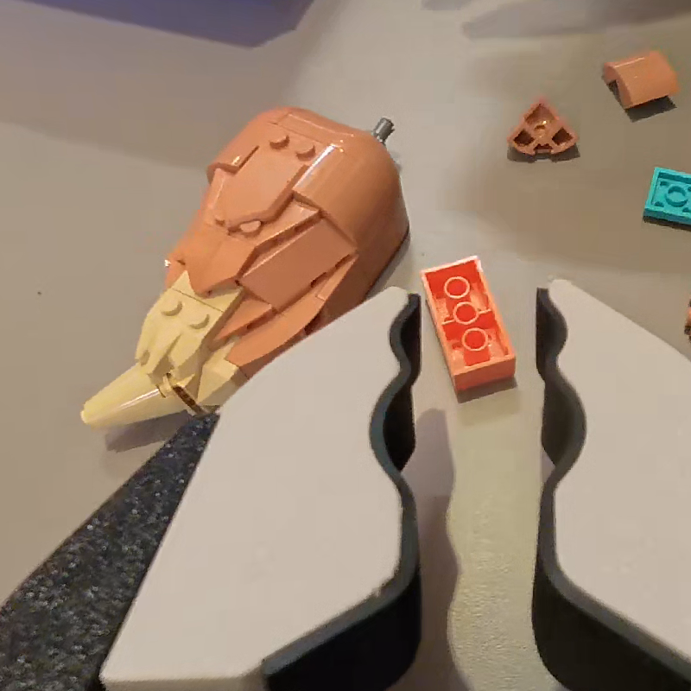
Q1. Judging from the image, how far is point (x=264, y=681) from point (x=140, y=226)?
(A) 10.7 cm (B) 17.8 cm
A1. (B) 17.8 cm

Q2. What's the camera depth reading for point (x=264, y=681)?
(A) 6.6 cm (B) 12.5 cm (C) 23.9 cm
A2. (A) 6.6 cm

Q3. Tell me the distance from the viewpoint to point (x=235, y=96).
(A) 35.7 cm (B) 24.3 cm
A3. (B) 24.3 cm

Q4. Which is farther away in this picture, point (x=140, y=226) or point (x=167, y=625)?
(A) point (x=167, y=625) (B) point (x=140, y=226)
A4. (B) point (x=140, y=226)

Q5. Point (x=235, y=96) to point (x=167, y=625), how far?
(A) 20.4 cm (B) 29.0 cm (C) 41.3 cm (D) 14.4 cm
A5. (A) 20.4 cm

